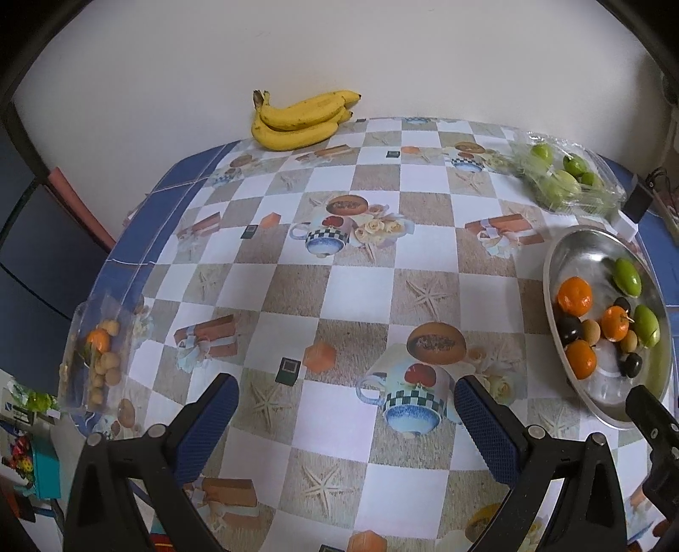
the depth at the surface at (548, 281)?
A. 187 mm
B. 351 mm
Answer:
A
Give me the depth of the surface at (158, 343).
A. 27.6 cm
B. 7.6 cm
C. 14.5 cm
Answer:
A
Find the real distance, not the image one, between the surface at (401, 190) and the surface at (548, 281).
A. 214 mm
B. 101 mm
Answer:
A
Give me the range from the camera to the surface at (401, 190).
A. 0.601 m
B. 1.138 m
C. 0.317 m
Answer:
C
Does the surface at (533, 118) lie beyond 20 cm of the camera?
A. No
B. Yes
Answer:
B
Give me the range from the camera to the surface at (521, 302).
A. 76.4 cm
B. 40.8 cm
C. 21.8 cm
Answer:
C
